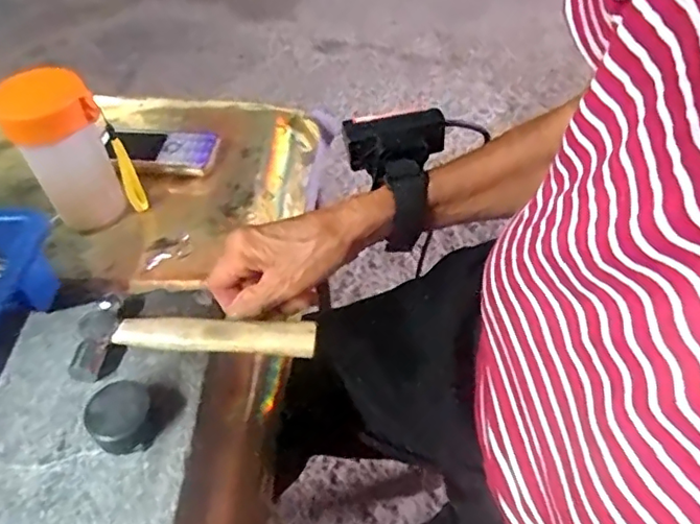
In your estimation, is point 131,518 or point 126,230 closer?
point 131,518

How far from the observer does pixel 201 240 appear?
21.66 inches

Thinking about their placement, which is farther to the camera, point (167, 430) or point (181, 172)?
point (181, 172)

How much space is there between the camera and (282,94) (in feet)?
5.745

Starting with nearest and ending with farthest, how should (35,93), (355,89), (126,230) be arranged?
1. (35,93)
2. (126,230)
3. (355,89)

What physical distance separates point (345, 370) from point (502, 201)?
0.646 ft

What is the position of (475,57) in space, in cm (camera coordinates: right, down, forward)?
(35.6, -57.8, 171.8)

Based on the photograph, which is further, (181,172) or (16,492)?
(181,172)

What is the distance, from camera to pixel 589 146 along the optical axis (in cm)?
27.3

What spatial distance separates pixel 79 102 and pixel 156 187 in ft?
0.428

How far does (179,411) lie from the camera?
0.367 m

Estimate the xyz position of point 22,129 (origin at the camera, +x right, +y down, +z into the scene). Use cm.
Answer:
(-24.3, -9.8, 45.1)

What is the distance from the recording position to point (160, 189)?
59.3cm

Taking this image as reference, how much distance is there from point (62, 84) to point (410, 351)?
0.355 meters

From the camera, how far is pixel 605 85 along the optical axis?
10.11 inches

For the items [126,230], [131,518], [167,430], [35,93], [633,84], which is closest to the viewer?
[633,84]

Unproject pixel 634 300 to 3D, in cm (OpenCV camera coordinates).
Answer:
(11.0, 1.5, 23.5)

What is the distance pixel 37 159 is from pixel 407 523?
0.697 m

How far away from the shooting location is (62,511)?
328mm

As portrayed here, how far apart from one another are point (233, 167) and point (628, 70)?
43.8 cm

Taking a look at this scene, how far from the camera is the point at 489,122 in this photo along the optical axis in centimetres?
154.7

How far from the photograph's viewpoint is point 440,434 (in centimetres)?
47.9

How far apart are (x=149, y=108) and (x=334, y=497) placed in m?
0.618
